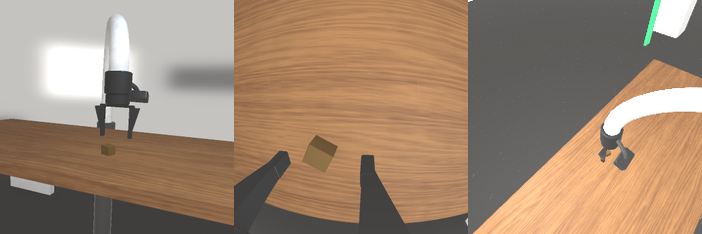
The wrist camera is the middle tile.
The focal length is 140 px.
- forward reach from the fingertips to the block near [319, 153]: 2 centimeters.
